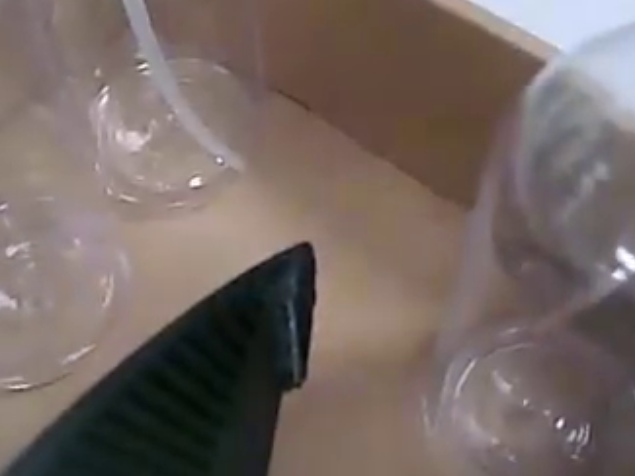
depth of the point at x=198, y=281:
19.1 cm
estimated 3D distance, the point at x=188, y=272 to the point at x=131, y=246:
1.4 cm
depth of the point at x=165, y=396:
10.4 cm
